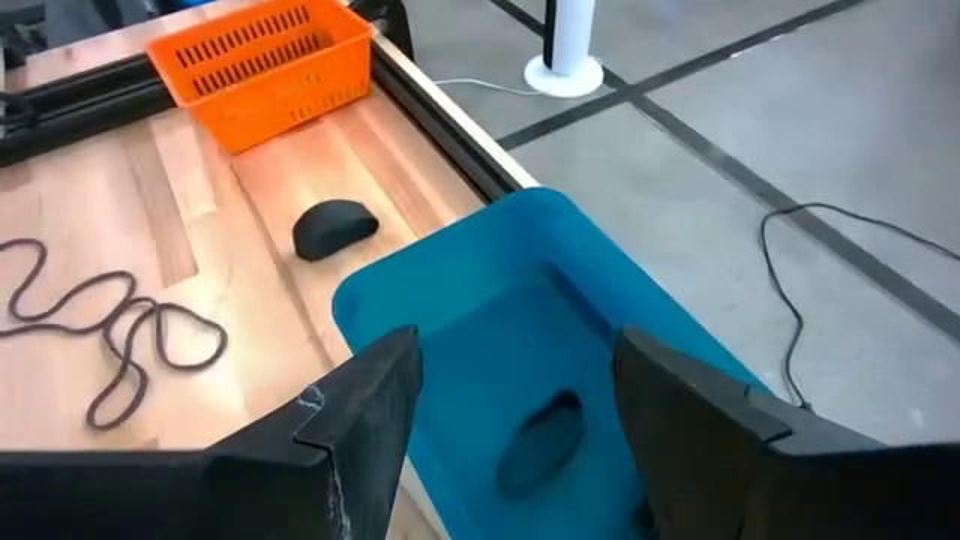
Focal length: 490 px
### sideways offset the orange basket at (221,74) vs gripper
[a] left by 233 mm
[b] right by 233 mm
[a] left by 233 mm

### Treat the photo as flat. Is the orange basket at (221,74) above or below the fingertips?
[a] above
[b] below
[a] above

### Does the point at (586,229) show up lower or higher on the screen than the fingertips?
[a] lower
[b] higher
[b] higher

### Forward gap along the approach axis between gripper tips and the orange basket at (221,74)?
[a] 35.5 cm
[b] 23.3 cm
[a] 35.5 cm

